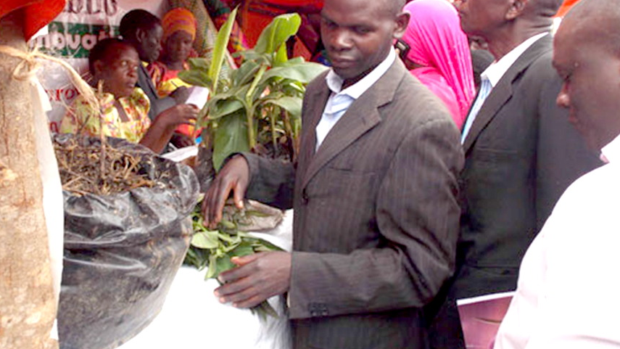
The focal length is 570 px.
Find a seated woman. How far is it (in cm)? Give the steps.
Pixel: (122, 101)
Endpoints: (89, 70), (168, 141)
Apparent span = √((168 − 89)² + (141 − 70)²) = 106 px
Actual span ≈ 46.1 cm
Depth = focal length × actual span / apparent span = 570 × 46.1 / 106 = 247.9 cm
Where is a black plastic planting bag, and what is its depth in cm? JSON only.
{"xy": [121, 254], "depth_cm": 108.9}
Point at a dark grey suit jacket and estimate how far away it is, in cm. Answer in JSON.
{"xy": [511, 180], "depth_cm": 149.0}
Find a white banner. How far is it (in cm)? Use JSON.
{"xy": [91, 22], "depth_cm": 306.8}
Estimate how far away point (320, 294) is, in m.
1.37
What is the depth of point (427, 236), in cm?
133.8
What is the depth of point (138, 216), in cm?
112.1
